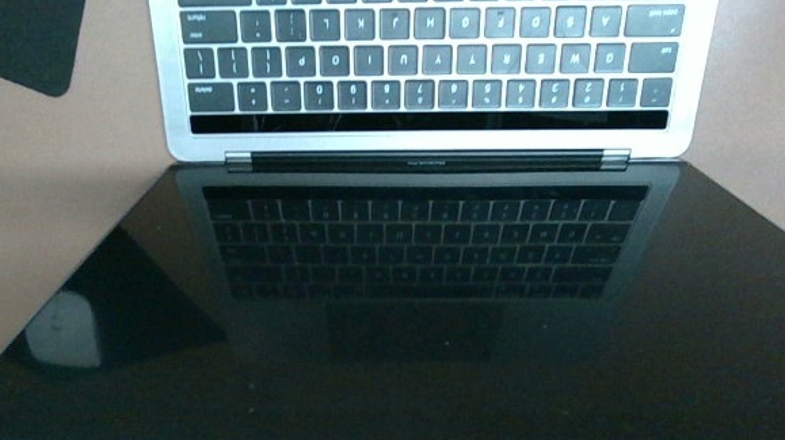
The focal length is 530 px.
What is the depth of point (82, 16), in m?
0.290
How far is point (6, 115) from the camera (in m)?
0.309
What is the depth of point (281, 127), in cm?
30.1
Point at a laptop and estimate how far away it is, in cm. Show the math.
Pixel: (467, 49)
Edges: (156, 49), (707, 49)
Apparent span = 707 - 156 = 551 px
Actual span: about 30.1 cm
Distance from the camera = focal length * actual span / apparent span = 530 * 30.1 / 551 = 29.0 cm
